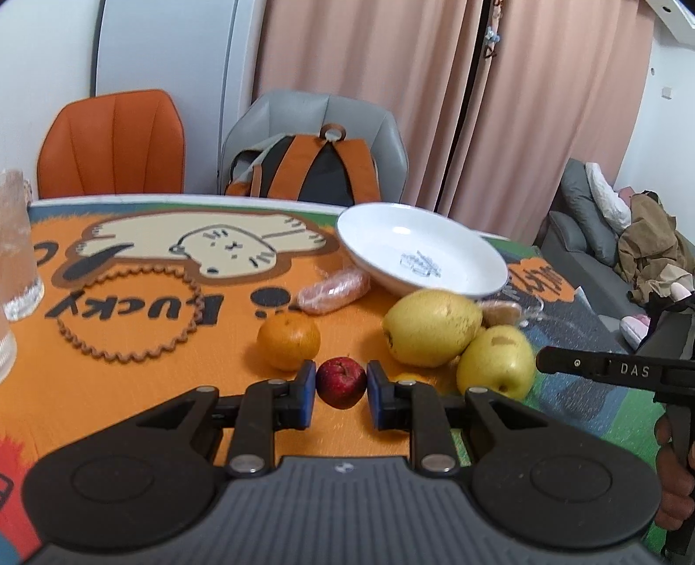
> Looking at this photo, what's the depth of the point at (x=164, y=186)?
83 centimeters
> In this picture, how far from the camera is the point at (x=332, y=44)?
116 centimeters
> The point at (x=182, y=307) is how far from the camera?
26 centimeters
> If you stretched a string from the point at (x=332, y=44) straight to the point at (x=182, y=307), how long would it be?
141 centimeters
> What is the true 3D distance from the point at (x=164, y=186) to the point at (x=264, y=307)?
78 centimeters
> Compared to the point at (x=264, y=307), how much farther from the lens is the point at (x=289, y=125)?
50 centimeters
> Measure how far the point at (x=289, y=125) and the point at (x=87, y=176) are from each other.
63 centimeters
